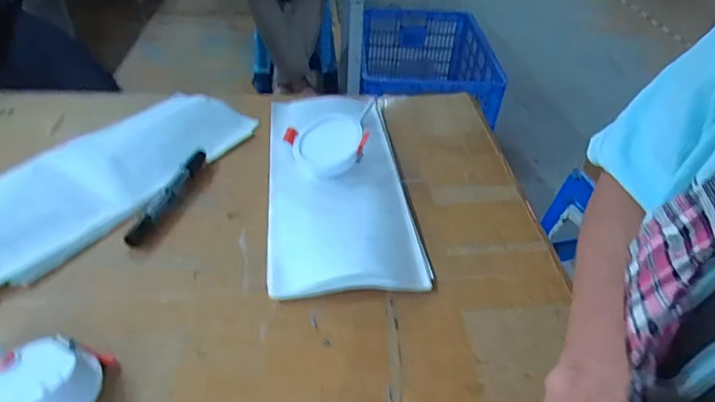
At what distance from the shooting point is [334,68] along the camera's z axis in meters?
2.62

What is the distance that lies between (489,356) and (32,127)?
0.56m

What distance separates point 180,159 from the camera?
507 millimetres

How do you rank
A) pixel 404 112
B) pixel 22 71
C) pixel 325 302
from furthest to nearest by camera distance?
pixel 22 71, pixel 404 112, pixel 325 302

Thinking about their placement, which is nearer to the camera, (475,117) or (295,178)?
(295,178)

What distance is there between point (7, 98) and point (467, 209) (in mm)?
572

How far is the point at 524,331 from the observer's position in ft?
1.24

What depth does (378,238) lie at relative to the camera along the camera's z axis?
0.42 meters

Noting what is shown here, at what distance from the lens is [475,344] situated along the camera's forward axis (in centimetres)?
36.5

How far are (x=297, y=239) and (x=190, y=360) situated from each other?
134 millimetres

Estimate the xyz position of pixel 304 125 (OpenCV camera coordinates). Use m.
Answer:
(-0.057, -0.080, 0.527)

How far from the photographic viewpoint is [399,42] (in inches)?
88.26

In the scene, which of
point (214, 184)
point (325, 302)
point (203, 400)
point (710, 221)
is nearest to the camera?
point (710, 221)

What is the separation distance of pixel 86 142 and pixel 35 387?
312 mm

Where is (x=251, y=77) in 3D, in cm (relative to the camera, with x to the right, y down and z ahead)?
(-51.9, -60.2, 240.6)

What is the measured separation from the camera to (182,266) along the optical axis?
411mm

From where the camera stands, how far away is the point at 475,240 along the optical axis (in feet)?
1.48

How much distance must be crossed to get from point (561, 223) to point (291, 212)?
84.6cm

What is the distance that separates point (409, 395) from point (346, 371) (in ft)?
0.15

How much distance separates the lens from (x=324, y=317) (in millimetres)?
379

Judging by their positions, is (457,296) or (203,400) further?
(457,296)

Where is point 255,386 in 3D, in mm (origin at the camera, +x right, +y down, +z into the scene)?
(-68, 123, 328)
